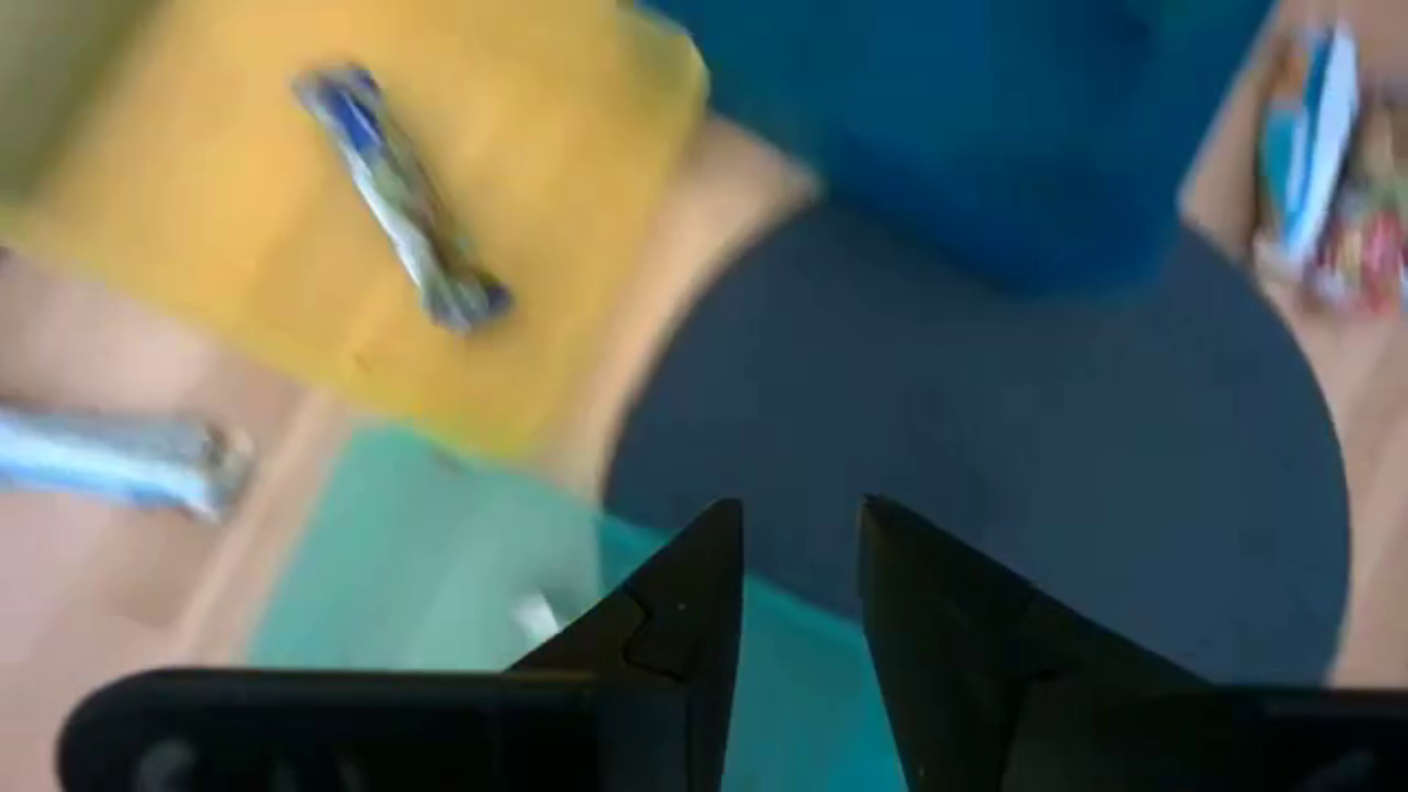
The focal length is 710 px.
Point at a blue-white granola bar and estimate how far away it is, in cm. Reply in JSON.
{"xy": [401, 201], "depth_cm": 30.6}
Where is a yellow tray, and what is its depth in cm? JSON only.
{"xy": [267, 245], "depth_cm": 32.4}
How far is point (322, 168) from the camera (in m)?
0.328
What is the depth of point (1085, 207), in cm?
36.1
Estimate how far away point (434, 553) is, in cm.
32.4
